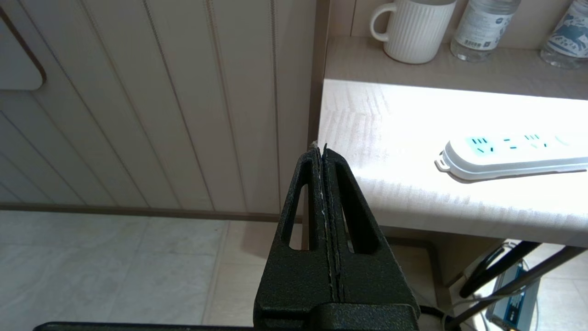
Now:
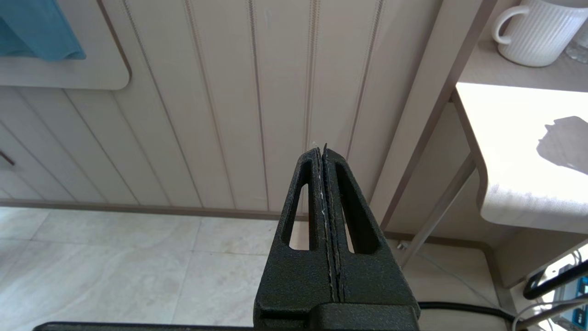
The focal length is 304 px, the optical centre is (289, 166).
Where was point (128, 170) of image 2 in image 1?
[67, 170]
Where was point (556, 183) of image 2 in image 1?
[386, 179]
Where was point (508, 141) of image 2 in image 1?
[356, 137]
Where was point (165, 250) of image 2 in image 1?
[108, 250]
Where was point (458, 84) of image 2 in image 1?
[330, 81]
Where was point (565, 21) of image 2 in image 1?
[431, 18]
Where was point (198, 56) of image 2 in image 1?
[106, 55]
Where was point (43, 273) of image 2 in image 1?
out of view
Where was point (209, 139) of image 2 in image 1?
[138, 139]
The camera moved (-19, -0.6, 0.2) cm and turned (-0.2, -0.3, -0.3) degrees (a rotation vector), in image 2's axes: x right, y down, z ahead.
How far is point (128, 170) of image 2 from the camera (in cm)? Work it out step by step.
In image 1: (67, 170)
Lens distortion: small
With the camera's turn undone = (67, 170) rotated by (0.2, 0.3, 0.3) degrees = (69, 168)
Shift in x = 69 - 128 = -59 px
Pixels from centre = 69 - 289 = -220 px
Depth = (focal length · move right - pixels from centre · move ahead) / shift = (304 · (-19) - (-220) · 0.2) / (-59) = (-5776 - (-44)) / (-59) = -5732 / (-59) = 97.2 cm
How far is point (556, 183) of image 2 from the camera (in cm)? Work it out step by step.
In image 1: (386, 179)
Lens distortion: too large to triangulate
Estimated depth ≈ 33.2 cm
